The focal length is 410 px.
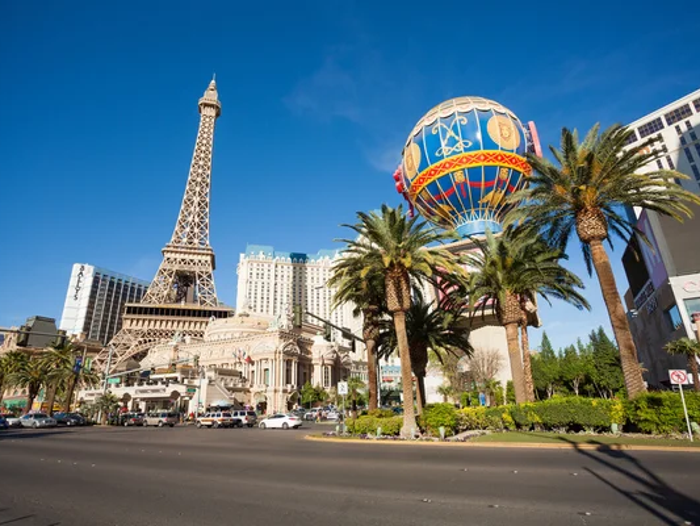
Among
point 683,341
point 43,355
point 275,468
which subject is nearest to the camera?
point 275,468

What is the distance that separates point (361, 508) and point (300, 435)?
18981 mm

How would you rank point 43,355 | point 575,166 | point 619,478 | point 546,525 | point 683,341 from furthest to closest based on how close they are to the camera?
point 43,355, point 683,341, point 575,166, point 619,478, point 546,525

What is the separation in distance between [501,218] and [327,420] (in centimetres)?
3141

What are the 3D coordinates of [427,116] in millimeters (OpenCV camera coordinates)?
(8394, -15865, 44064)

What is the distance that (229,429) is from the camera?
32642 mm

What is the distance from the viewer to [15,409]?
74.1 m

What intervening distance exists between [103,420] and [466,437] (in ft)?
142

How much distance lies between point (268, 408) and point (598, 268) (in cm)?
6348

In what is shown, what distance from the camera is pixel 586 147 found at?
1971cm

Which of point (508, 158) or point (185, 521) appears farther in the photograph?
point (508, 158)

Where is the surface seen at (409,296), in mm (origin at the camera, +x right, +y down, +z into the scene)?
(3089, 1753, 21246)

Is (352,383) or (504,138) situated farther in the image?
(352,383)

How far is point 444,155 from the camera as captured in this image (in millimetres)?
40833

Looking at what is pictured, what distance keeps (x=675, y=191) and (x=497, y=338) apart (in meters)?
33.6

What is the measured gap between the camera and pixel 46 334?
1816 cm

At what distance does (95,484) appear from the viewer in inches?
343

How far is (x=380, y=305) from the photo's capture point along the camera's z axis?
2479 centimetres

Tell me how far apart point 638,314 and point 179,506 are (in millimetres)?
83379

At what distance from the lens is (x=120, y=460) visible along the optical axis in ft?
41.4

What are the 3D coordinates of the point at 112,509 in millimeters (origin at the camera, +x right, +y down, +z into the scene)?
(-3925, 4067, 6622)

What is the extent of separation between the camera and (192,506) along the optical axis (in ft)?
22.1

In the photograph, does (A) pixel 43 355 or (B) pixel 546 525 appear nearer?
(B) pixel 546 525
